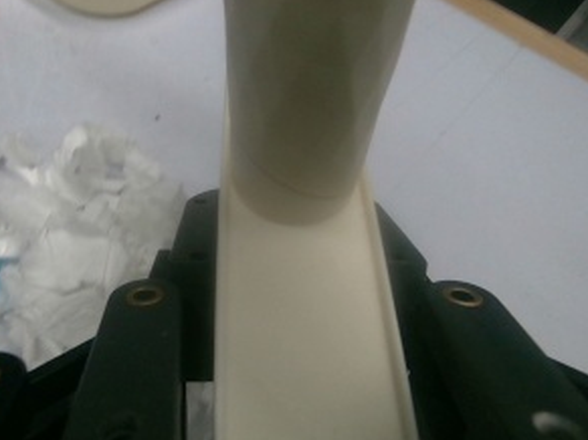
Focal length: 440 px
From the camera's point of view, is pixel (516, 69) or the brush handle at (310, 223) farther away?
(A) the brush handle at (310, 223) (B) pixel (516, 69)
(B) pixel (516, 69)
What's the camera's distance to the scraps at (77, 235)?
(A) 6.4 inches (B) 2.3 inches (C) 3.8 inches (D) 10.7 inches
(A) 6.4 inches
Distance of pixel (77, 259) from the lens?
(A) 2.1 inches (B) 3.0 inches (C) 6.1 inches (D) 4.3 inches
(C) 6.1 inches
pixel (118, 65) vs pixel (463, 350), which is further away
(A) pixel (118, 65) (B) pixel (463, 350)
(A) pixel (118, 65)
